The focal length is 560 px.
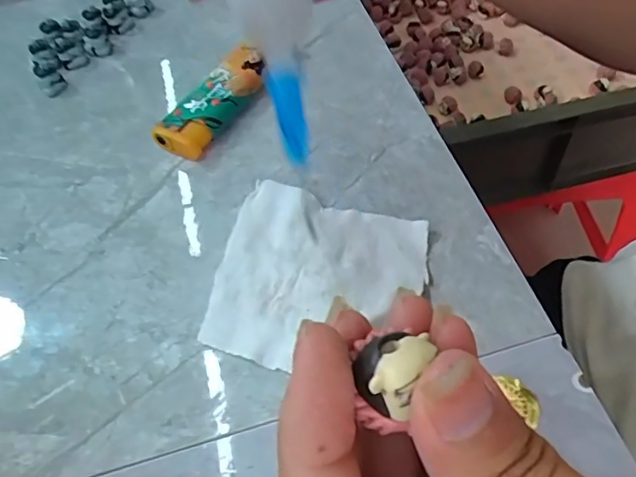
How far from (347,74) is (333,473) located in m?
0.182

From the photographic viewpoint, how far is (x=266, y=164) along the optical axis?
0.218 m

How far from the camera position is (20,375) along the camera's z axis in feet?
0.579

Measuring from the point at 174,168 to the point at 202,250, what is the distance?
0.045 m

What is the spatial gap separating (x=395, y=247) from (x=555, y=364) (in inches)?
2.42

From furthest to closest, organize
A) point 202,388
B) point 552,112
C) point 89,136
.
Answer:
point 552,112 → point 89,136 → point 202,388

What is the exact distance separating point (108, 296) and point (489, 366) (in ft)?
0.414

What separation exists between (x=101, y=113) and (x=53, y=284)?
8.8 cm

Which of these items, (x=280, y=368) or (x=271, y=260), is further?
(x=271, y=260)

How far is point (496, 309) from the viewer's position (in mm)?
175

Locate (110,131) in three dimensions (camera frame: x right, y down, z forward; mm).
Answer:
(-88, -46, 239)

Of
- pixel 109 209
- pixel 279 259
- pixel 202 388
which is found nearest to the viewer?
pixel 202 388

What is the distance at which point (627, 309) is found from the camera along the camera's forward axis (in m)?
0.288

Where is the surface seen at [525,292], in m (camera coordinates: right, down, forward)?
(0.066, 0.017, 0.177)

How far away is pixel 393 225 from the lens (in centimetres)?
19.6

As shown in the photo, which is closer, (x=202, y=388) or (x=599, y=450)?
(x=599, y=450)

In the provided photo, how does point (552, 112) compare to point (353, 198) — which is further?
point (552, 112)

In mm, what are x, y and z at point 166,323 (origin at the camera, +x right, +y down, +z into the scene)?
(-49, 28, 183)

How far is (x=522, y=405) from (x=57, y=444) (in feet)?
0.440

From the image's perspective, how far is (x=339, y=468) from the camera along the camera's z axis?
0.310 feet

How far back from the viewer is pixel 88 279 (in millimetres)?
196

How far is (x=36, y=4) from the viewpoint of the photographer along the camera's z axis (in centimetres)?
31.4

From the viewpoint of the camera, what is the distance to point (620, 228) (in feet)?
2.237
